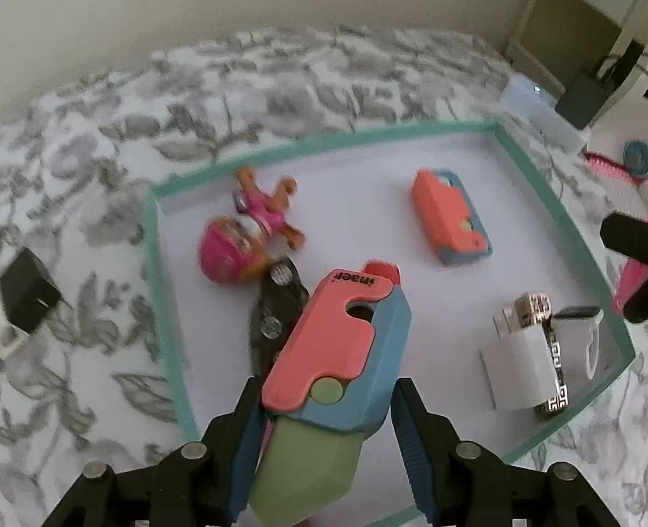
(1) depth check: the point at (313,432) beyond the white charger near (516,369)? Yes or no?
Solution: No.
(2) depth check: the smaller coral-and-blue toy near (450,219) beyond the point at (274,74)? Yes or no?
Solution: No.
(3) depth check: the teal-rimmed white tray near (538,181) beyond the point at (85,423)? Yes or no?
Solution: Yes.
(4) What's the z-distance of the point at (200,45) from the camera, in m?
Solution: Looking through the camera, the point at (200,45) is about 0.352 m away.
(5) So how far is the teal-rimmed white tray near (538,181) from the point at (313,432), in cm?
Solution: Measured in 3D, the distance from the teal-rimmed white tray near (538,181) to the point at (313,432) is 26.0 cm.
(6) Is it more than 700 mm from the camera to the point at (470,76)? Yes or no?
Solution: No.
